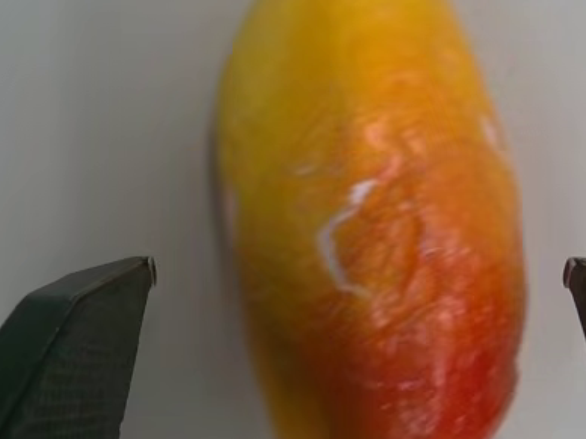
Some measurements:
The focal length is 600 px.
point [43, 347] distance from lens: 6.5 centimeters
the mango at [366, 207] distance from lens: 8.2 centimeters
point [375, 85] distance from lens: 8.6 centimeters
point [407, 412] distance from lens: 8.2 centimeters
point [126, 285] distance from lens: 8.7 centimeters
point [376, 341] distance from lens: 8.1 centimeters
